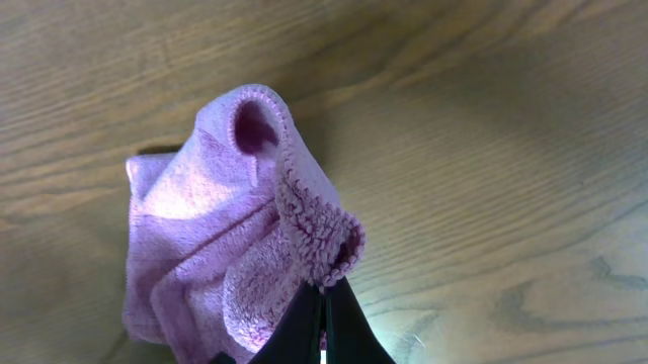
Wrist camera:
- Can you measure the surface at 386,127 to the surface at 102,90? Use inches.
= 9.6
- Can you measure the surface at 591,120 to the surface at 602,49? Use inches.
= 2.3
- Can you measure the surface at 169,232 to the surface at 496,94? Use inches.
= 11.2
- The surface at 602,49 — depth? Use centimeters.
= 25.9
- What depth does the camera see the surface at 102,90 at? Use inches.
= 11.0
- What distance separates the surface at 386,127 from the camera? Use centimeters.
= 26.6
